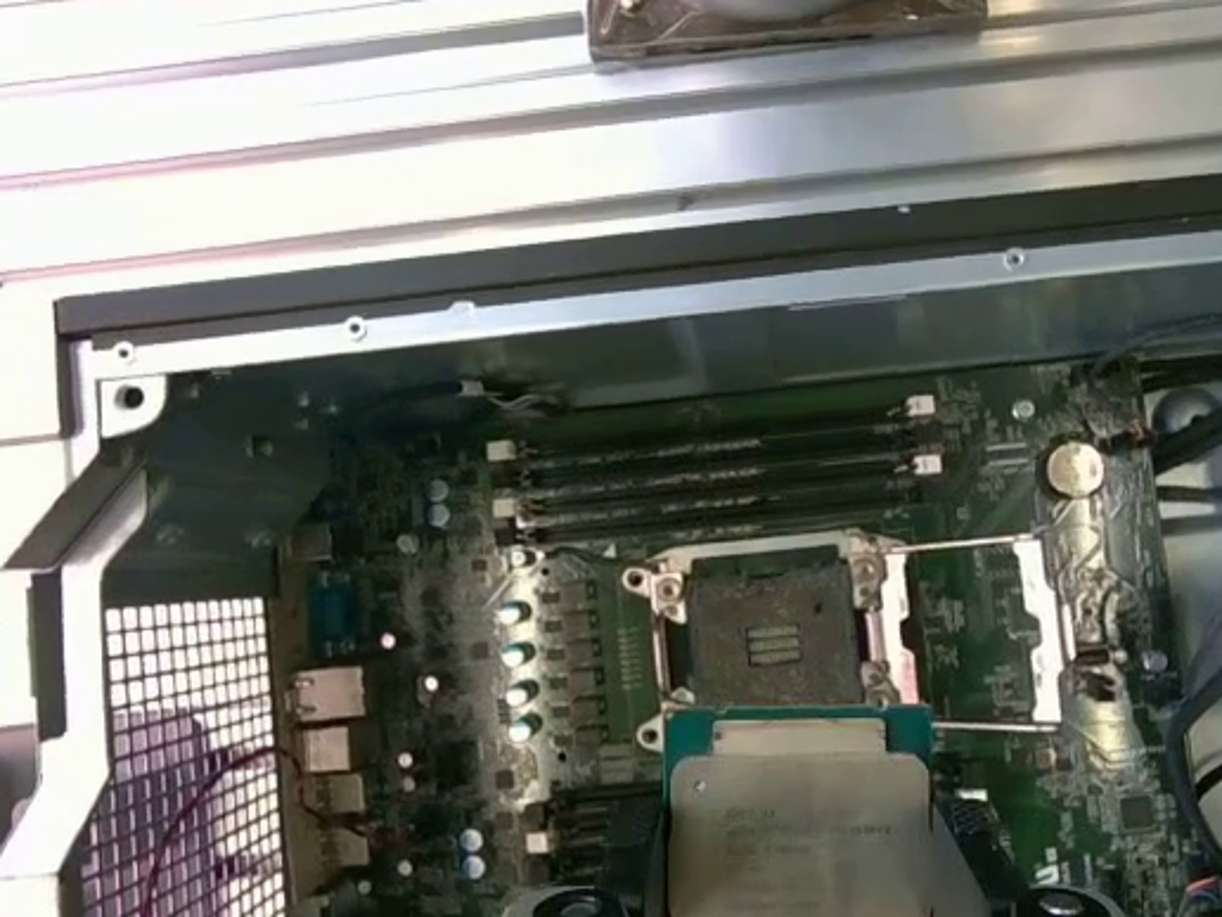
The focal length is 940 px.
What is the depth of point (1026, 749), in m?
0.332
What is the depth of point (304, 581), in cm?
32.8
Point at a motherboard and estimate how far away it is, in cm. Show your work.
Position in the image: (543, 579)
Endpoints: (309, 650), (1168, 650)
Size in pixels = 1168 - 309 = 859 px
True size ≈ 30.4 cm
Distance from the camera = focal length × true size / size in pixels = 940 × 30.4 / 859 = 33.3 cm
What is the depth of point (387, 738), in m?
0.334
